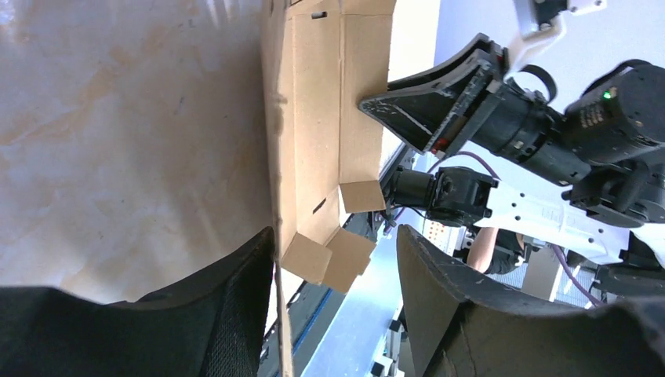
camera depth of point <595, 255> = 47.0 cm.
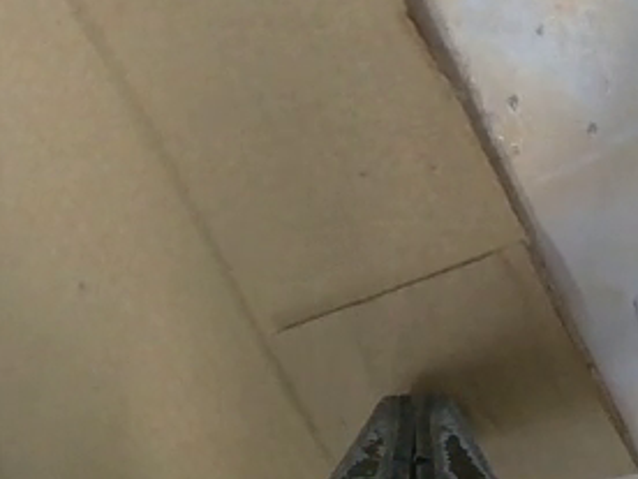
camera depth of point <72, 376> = 18.5 cm.
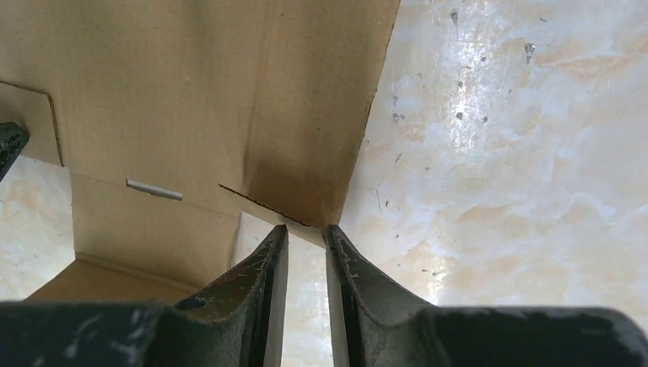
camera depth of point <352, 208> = 17.2 cm.
